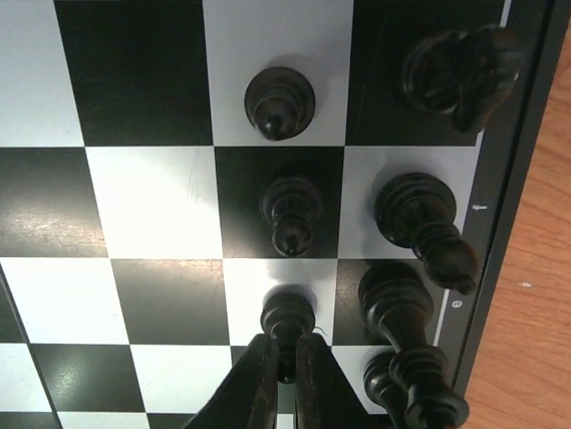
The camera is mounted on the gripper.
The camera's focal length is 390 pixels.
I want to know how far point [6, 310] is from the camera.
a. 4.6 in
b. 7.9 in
a
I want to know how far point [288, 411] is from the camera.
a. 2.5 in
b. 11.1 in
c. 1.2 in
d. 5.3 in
d
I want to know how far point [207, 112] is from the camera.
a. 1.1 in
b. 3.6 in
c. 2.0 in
b
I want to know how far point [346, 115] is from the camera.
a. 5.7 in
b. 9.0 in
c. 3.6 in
c
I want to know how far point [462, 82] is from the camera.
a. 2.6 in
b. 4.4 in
a
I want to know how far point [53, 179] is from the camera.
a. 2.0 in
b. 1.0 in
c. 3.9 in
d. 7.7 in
c
